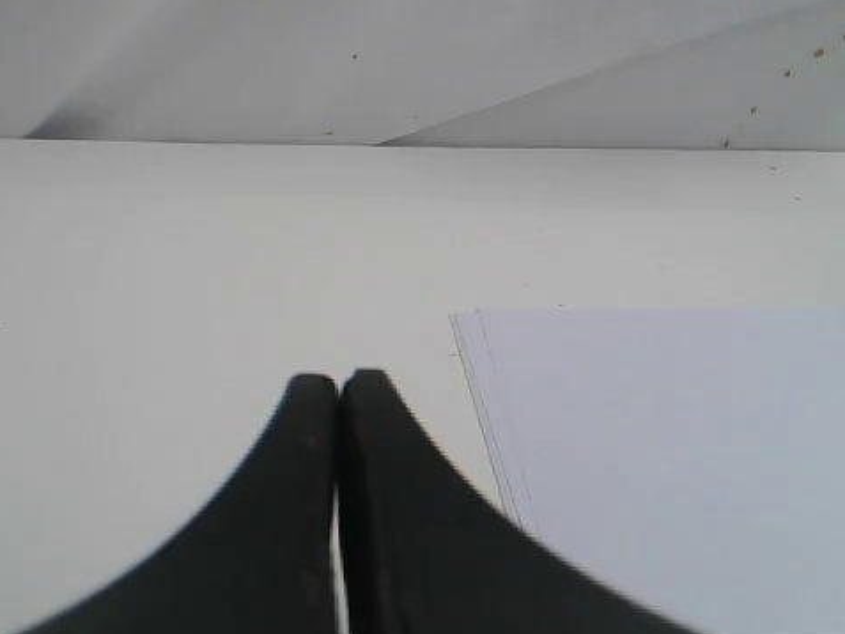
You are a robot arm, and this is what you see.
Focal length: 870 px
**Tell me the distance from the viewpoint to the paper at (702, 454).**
~40.9 cm

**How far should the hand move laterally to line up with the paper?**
17.1 cm to the right

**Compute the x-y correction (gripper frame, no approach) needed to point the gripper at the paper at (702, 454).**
17.1 cm to the right, 16.6 cm down

